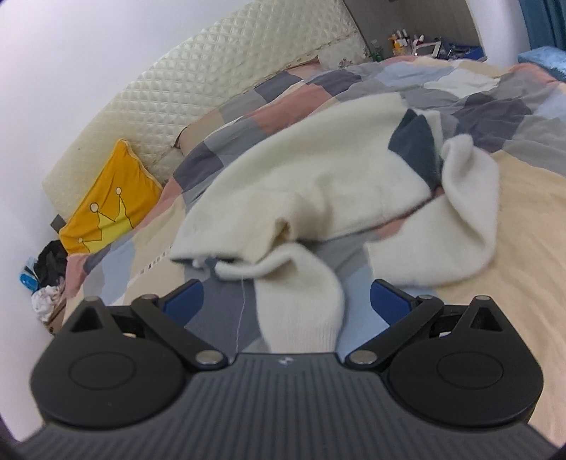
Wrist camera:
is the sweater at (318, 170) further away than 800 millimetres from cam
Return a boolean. False
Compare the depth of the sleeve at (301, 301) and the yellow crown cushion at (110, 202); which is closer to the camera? The sleeve.
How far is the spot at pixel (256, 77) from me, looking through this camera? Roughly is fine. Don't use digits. One thousand sixteen millimetres.
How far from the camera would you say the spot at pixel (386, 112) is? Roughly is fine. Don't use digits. Four hundred twelve millimetres.
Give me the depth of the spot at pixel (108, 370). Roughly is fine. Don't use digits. Forty-three millimetres.
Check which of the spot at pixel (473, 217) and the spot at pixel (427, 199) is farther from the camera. The spot at pixel (427, 199).
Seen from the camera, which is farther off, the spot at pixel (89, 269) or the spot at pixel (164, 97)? The spot at pixel (164, 97).
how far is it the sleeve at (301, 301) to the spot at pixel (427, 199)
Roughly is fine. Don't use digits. Two hundred nine millimetres.
